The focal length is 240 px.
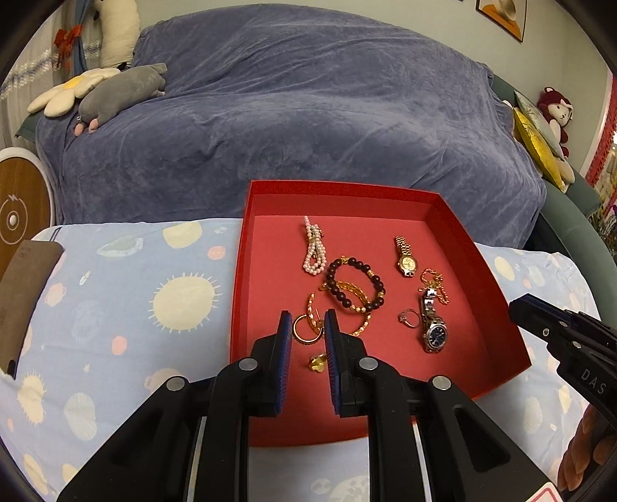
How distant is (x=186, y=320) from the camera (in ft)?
0.60

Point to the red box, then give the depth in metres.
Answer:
(339, 201), 0.276 metres

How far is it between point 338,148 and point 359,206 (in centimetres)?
39.6

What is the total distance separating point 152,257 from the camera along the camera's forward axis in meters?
0.22

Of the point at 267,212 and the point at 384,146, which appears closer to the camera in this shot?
the point at 267,212

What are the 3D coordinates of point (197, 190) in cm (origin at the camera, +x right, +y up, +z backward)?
(-33.9, 20.7, -64.3)

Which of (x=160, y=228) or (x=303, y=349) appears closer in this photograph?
(x=303, y=349)

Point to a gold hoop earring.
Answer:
(307,341)

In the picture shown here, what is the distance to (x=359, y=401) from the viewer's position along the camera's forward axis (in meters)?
0.07

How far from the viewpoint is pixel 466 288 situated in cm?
23.1

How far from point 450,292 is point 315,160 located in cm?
51.0

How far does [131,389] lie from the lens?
13.2cm

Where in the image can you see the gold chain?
(434,279)

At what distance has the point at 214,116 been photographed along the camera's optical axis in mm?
561

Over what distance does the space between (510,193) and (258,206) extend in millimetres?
980

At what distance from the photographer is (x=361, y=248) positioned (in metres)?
0.26

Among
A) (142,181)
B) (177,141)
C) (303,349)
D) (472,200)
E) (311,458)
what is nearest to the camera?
(311,458)

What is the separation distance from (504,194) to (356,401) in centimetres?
101.7

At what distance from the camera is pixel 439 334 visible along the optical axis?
0.611ft

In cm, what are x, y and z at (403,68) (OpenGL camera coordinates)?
(42.5, 86.9, -76.7)
